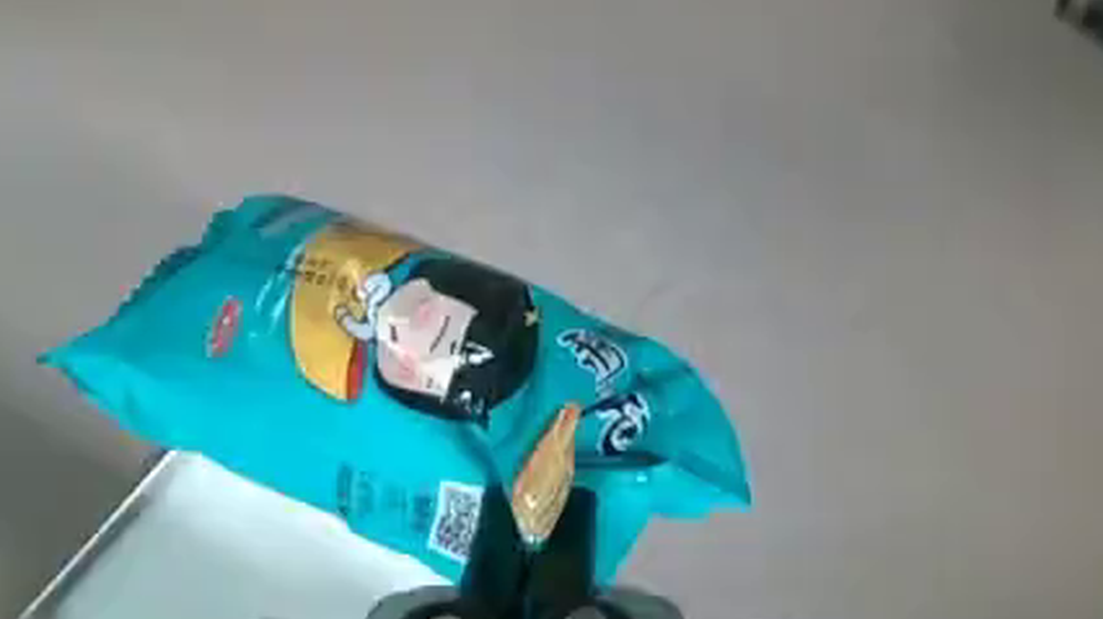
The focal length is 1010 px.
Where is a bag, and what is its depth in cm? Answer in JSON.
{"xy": [374, 374], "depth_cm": 14.7}
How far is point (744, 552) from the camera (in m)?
0.496
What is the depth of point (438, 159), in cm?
42.2
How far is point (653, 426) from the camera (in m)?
0.149
